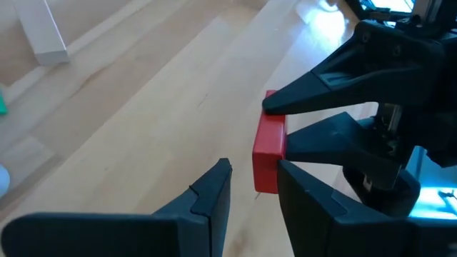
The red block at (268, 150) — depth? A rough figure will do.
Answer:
11 centimeters
